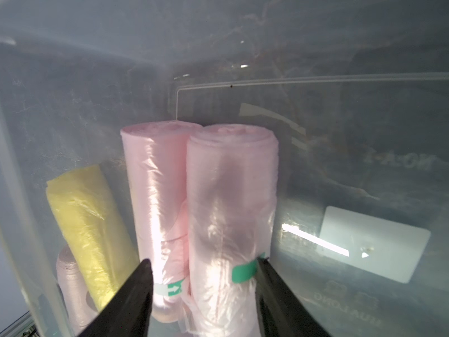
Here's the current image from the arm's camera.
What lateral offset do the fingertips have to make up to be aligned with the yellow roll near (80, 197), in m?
left: 0.108 m
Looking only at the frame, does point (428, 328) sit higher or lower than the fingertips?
lower
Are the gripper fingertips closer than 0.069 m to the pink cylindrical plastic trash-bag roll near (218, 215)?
yes
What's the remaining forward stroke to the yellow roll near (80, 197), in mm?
73 mm
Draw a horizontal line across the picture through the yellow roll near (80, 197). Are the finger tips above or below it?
below
